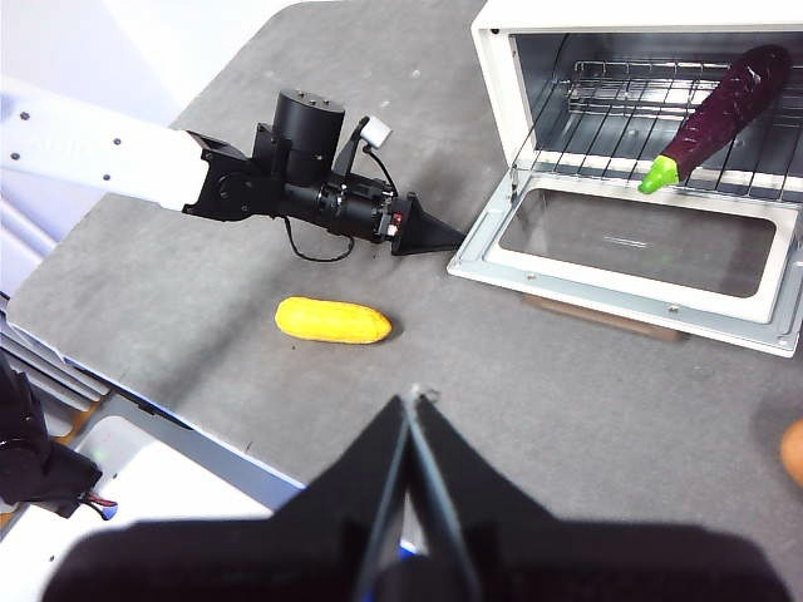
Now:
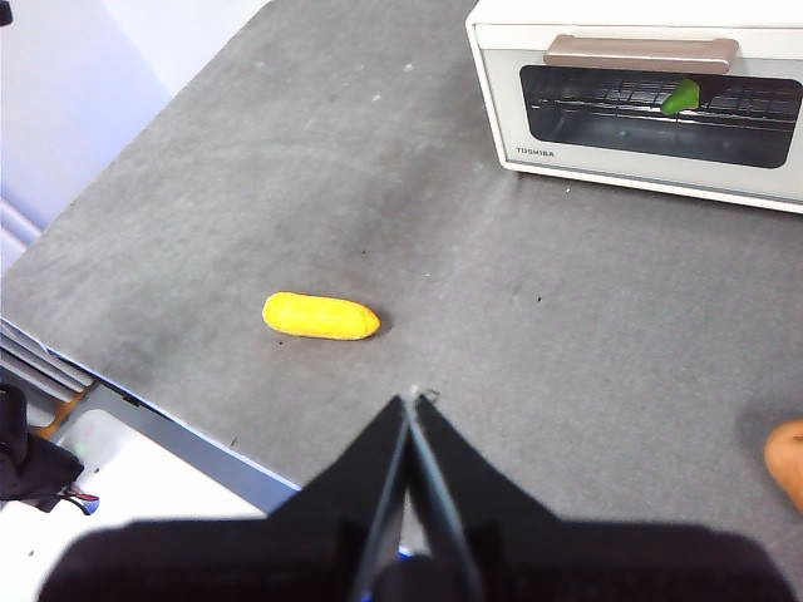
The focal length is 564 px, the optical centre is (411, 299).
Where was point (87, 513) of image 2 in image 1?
[105, 518]
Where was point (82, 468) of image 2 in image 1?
[100, 474]
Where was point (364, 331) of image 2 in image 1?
[376, 335]
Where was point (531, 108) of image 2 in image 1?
[538, 110]
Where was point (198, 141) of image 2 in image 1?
hidden
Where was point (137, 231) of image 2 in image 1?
[151, 240]
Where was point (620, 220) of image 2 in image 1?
[630, 220]
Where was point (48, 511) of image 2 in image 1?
[67, 516]
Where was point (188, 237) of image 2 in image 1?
[201, 245]
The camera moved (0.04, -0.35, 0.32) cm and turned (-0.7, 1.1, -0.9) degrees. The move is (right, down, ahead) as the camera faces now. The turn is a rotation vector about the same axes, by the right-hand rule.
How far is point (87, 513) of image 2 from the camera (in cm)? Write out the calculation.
Same point in image 1: (105, 518)
Lens distortion: small
Without the rotation = (105, 518) rotated by (0.7, -1.1, 0.9) degrees = (89, 507)
Disparity in y = 507 − 513 = -6 px, too small to triangulate
Depth by eye ≈ 54.6 cm
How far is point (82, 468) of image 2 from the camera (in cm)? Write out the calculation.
Same point in image 1: (100, 474)
Lens distortion: small
Without the rotation = (100, 474) rotated by (0.7, -1.1, 0.9) degrees = (84, 463)
Disparity in y = 463 − 468 = -5 px, too small to triangulate
Depth by eye ≈ 58.0 cm
